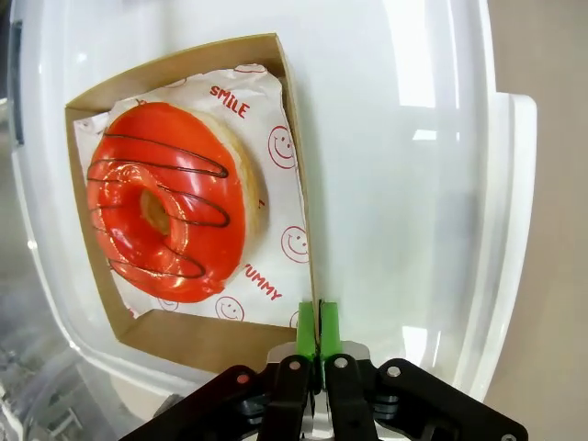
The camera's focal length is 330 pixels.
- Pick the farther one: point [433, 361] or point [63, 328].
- point [63, 328]
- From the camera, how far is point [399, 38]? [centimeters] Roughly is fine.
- 11 cm
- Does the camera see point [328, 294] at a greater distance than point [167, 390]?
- no
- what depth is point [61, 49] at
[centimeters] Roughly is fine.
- 17 cm
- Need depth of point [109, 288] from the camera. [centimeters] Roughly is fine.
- 17 cm
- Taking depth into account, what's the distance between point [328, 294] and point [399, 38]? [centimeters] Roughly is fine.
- 12 cm
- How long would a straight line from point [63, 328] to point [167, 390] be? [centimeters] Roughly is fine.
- 12 cm
